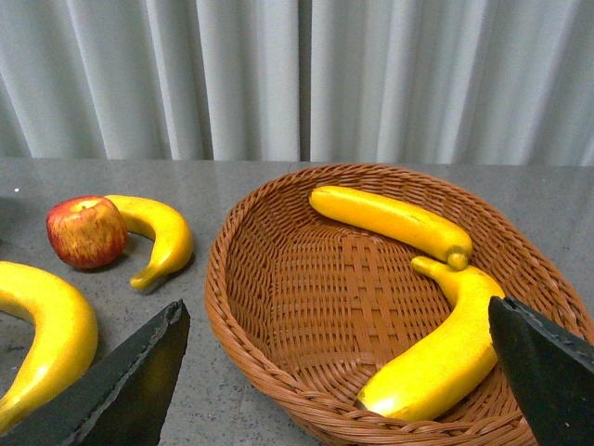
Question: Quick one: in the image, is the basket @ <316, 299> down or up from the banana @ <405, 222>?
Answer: Down.

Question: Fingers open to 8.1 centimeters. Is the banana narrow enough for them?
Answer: Yes.

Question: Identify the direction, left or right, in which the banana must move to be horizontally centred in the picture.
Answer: Left.

